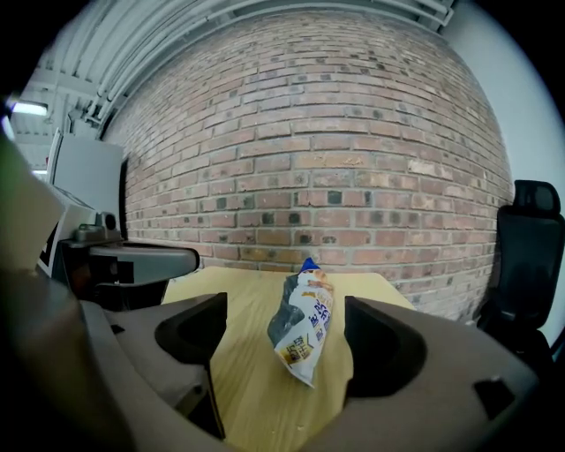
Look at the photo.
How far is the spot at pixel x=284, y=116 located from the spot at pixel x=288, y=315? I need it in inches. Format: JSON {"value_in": 20.7}
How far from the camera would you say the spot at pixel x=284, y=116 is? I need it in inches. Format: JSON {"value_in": 14.2}
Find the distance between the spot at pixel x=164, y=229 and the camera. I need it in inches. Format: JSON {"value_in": 21.1}
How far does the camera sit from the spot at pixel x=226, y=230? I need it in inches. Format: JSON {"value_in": 18.0}
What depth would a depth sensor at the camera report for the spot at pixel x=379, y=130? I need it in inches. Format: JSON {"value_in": 12.1}
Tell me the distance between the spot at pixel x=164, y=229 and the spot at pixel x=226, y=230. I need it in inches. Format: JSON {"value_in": 15.5}
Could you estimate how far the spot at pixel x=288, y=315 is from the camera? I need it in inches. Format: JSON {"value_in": 5.0}
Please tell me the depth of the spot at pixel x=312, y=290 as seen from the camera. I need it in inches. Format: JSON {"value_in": 6.8}
